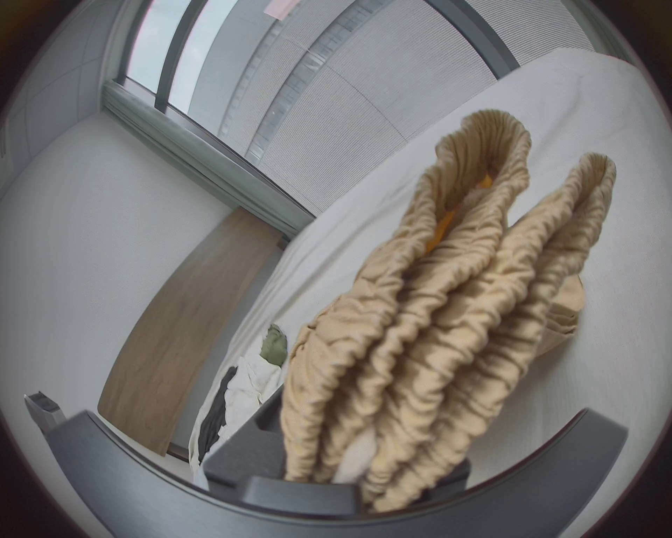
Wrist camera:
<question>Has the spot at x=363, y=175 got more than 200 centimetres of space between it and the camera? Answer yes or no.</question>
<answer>no</answer>
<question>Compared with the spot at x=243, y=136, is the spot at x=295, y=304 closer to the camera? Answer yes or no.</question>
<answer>yes</answer>
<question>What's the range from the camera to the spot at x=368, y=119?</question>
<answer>approx. 72.3 centimetres</answer>
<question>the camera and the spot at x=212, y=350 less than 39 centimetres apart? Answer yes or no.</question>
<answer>no</answer>
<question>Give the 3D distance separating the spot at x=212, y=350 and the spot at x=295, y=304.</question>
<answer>approx. 66.1 centimetres</answer>
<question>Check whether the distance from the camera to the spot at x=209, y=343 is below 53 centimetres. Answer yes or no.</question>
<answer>no</answer>
